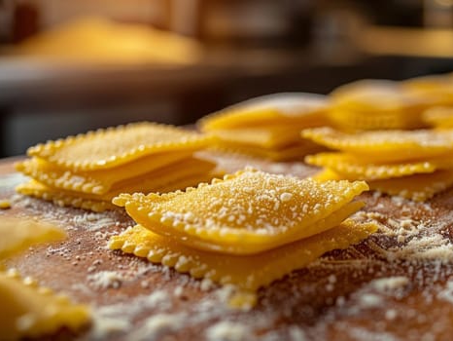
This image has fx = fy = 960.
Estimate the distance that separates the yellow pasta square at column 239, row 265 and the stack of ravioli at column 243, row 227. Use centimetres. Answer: 1.0 cm
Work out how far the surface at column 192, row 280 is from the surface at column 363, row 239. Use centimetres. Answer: 5.4 cm
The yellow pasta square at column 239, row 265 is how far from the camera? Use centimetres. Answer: 24.6 cm
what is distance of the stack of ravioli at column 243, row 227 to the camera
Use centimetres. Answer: 24.7 cm
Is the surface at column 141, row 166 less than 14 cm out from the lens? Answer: No
